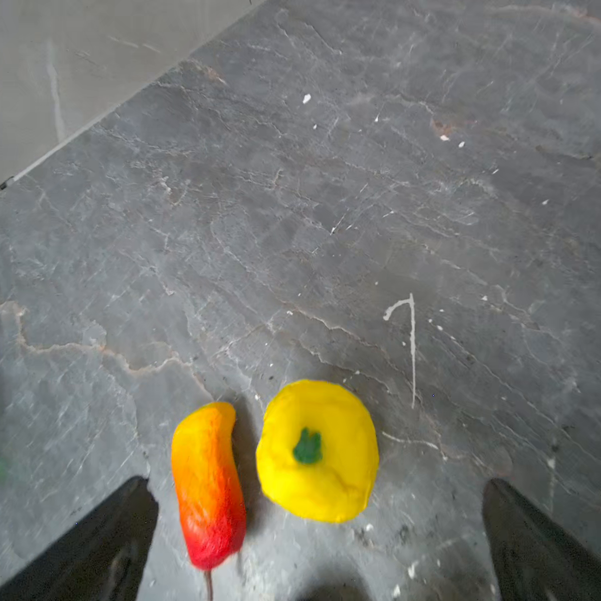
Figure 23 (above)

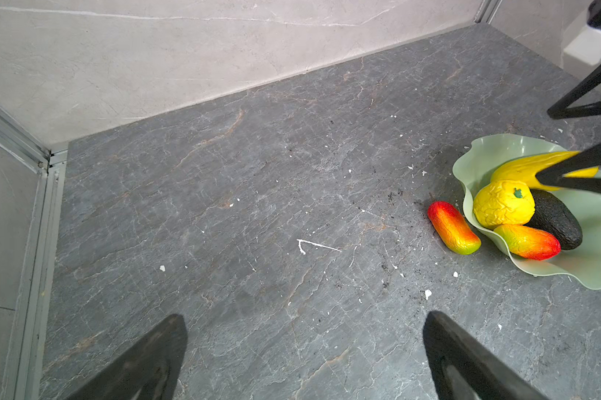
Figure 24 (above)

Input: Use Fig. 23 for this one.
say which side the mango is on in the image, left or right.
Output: Left
